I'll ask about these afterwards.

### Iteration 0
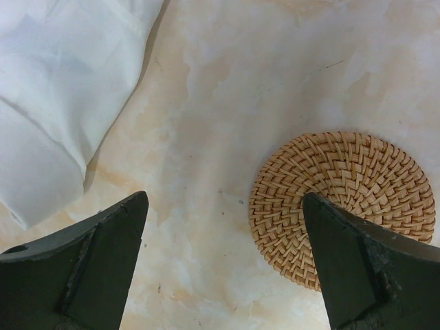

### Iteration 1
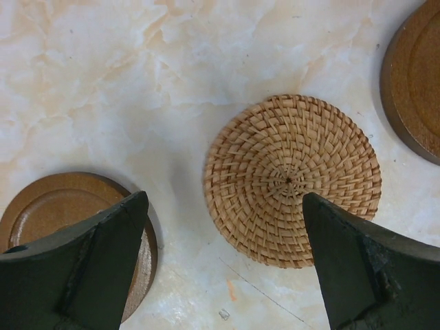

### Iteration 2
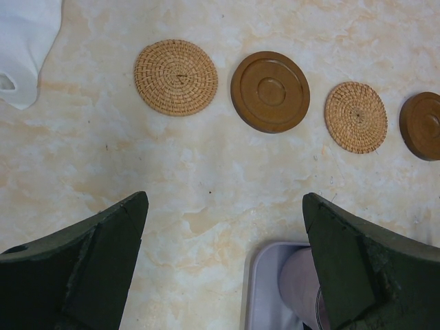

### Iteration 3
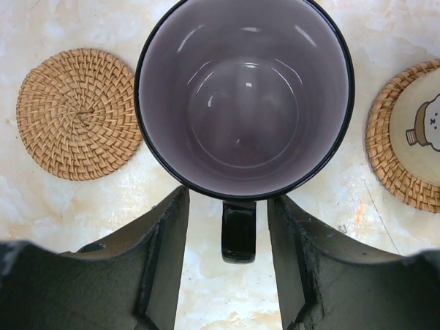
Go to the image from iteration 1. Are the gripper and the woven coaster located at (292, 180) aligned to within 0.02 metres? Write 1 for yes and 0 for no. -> 0

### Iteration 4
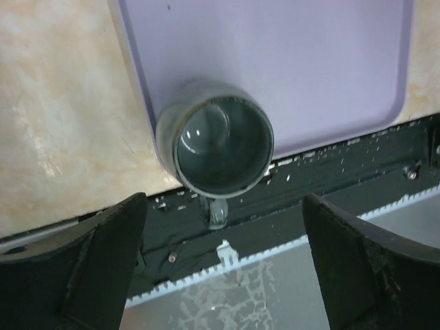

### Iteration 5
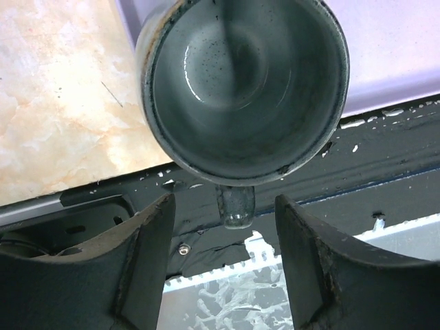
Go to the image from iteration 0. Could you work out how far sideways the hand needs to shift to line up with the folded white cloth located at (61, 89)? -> Should be 0.094 metres left.
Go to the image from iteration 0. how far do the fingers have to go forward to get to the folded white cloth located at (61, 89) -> Roughly 0.049 metres.
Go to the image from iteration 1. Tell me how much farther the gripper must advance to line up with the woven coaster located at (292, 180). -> The woven coaster located at (292, 180) is 0.018 metres ahead.
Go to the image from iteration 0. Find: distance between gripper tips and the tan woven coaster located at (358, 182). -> The fingertips are 0.072 metres from the tan woven coaster located at (358, 182).
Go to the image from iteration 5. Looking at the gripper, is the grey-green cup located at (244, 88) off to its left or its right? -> Looks like right.
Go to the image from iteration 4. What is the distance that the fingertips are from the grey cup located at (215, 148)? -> It's 0.133 metres.
